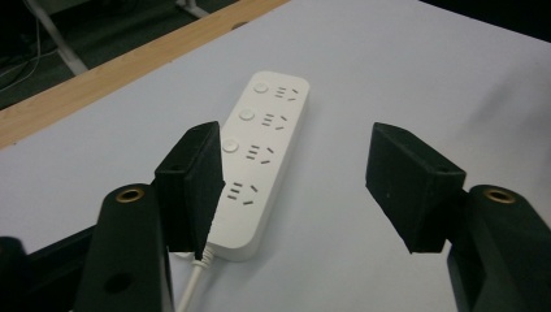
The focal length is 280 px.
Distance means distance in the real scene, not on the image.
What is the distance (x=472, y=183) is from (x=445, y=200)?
0.786ft

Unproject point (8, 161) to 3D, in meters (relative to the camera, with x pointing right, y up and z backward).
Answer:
(-0.279, -0.006, -0.293)

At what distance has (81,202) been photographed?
26.4 cm

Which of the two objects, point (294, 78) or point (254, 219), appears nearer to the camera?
point (254, 219)

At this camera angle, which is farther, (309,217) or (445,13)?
(445,13)

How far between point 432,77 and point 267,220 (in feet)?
0.95

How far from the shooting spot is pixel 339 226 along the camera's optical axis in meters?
0.25

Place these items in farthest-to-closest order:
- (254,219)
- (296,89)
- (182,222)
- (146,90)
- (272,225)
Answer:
1. (146,90)
2. (296,89)
3. (272,225)
4. (254,219)
5. (182,222)

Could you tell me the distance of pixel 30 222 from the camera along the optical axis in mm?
252

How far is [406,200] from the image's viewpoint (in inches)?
3.36

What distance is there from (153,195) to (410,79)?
0.37 meters

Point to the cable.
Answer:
[191,285]

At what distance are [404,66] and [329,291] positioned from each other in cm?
30.6

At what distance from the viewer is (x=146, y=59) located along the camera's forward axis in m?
0.42

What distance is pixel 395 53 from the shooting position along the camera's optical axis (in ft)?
1.30

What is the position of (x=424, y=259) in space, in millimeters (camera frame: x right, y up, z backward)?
(121, -84, -228)

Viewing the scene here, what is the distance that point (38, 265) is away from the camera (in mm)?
64

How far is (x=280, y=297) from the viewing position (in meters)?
0.21
